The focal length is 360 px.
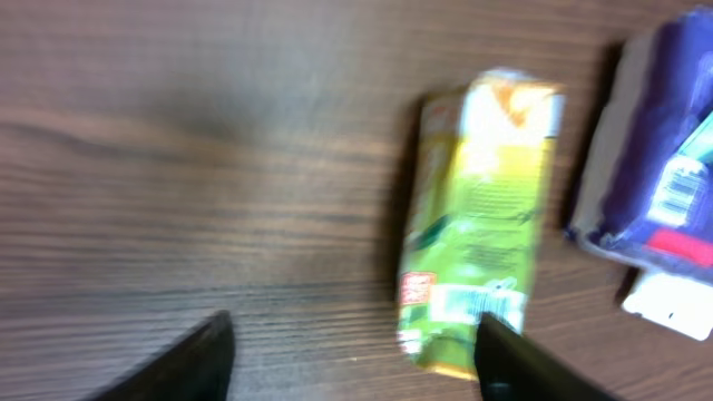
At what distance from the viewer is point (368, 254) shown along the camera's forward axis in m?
0.187

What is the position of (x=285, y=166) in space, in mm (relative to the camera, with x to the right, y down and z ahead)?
(-31, -15, 167)

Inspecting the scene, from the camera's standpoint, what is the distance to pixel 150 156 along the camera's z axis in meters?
0.148

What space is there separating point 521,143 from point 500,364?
0.309ft

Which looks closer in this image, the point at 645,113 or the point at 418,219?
the point at 418,219

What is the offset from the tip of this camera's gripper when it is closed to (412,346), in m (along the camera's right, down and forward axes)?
(0.027, 0.031, 0.065)

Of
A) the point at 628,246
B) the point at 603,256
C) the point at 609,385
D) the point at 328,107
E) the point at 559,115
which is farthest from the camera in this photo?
the point at 609,385

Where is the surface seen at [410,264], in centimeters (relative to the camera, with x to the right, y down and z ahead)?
(2.5, 2.8, 15.6)

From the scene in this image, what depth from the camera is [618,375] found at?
27.1 centimetres

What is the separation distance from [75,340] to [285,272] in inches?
3.50

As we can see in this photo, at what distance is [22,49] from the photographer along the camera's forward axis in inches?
5.11

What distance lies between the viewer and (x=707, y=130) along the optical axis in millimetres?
177

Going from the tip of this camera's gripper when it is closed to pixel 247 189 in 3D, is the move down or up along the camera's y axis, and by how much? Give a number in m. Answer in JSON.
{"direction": "up", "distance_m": 0.039}

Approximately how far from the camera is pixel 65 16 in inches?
5.22

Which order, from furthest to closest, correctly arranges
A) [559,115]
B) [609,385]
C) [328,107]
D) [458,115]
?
[609,385] > [559,115] > [328,107] > [458,115]

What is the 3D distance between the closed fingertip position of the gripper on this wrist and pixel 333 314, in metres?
0.093

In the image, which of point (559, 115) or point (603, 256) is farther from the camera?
point (603, 256)

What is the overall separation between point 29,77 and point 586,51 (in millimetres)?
280

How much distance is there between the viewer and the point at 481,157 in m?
0.143

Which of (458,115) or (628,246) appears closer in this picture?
(458,115)

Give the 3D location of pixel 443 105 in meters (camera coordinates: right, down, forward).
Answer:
(0.039, -0.040, 0.155)

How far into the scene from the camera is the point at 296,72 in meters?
0.163

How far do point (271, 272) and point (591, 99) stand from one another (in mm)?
219

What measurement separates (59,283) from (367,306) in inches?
5.32

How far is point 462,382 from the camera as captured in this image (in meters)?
0.219

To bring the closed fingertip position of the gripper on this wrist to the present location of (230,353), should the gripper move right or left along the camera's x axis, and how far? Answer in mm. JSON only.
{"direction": "left", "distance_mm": 31}

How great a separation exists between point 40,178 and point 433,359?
17.3cm
